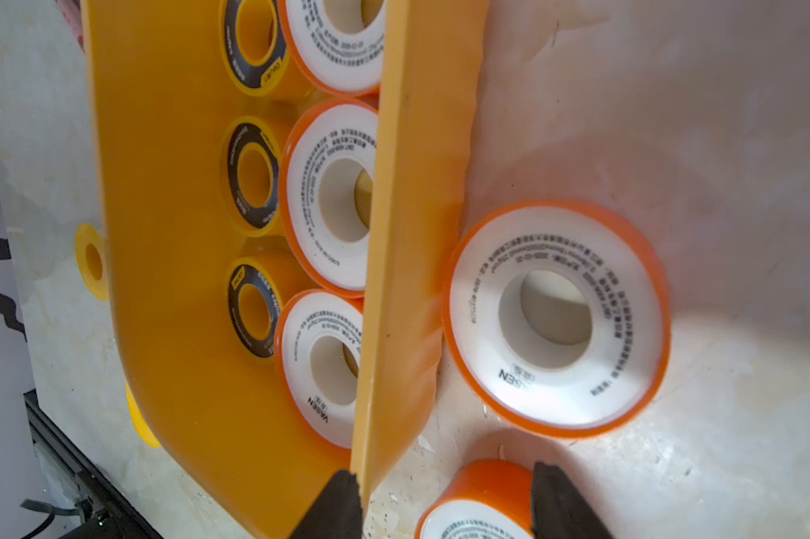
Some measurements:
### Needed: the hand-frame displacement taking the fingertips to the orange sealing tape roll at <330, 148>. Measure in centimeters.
4.9 centimeters to the left, 5.5 centimeters up, 10.3 centimeters forward

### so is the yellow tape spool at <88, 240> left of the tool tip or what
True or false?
True

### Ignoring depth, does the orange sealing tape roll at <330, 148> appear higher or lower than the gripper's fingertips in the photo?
Higher

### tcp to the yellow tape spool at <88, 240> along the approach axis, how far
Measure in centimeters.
21.9 centimeters

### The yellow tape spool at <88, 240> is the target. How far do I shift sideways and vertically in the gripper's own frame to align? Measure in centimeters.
27.9 centimeters to the left, 3.2 centimeters down

